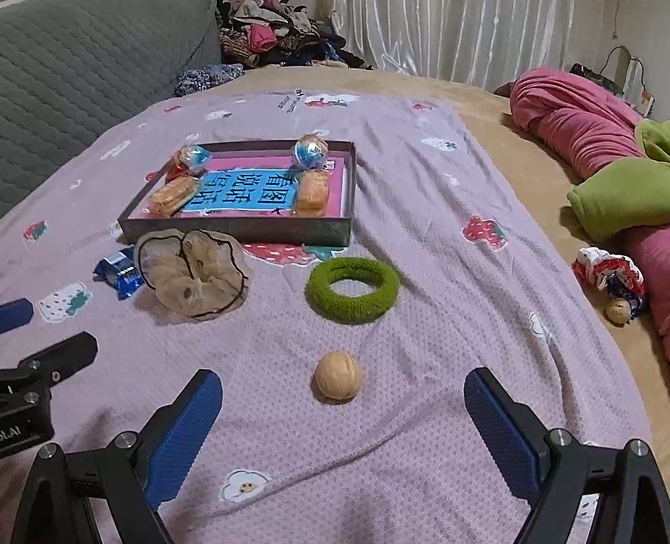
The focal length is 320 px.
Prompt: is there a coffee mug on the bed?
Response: no, i don't see a mug on the bed.

Prompt: Is it the case that the spot at pixel (529, 113) lies farther from the camera than the walnut at (336, 376)? Yes or no?
Response: yes

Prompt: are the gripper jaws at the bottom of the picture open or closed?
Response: wide open

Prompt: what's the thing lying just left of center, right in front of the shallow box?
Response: it's a sheer beige scrunchie with dark trim.

